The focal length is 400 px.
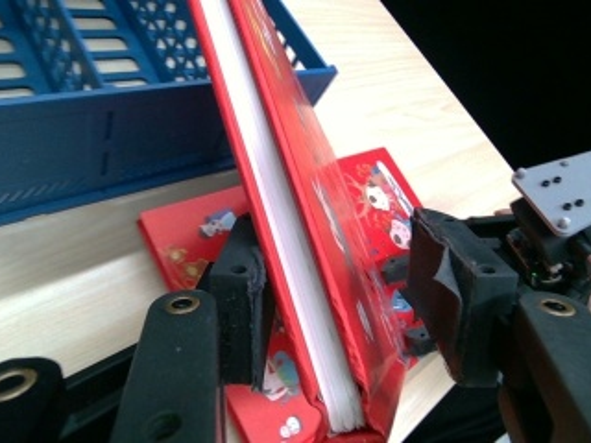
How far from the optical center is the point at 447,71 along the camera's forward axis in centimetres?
105.0

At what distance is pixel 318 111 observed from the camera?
41.8cm

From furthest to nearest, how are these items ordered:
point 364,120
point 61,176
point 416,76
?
1. point 416,76
2. point 364,120
3. point 61,176

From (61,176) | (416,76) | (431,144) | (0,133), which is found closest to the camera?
(0,133)

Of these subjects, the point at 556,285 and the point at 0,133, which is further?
the point at 556,285

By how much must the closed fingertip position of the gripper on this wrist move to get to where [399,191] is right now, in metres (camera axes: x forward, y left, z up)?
(0.258, -0.083, 0.035)

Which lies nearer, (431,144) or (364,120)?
(364,120)

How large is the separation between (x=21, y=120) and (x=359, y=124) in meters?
0.324

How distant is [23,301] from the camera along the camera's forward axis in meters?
0.224

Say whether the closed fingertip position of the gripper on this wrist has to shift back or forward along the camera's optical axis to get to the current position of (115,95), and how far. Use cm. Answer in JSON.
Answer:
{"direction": "forward", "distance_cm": 9.0}

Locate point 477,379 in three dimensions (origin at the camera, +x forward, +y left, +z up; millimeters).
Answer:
(79, -37, -32)

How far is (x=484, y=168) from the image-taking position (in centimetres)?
50.9

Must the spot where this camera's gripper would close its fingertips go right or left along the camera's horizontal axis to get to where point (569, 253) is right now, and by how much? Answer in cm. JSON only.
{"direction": "right", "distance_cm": 14.8}

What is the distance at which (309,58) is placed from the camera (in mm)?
314

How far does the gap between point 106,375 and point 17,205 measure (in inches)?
8.74

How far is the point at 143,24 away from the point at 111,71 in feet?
0.157

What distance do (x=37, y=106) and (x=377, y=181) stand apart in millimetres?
263

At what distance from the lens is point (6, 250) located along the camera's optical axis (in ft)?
0.765

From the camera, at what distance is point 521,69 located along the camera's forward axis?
90.4cm

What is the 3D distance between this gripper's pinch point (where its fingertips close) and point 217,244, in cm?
16.5

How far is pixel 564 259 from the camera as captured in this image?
23.5 centimetres

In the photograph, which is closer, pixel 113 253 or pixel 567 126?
pixel 113 253

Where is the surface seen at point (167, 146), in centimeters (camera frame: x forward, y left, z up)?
(26.6, 8.4, 4.9)

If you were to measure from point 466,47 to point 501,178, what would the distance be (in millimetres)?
630

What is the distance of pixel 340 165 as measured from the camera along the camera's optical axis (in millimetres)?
351

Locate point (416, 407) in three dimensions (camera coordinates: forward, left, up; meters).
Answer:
(0.298, -0.091, -0.140)

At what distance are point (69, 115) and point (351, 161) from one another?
228 mm
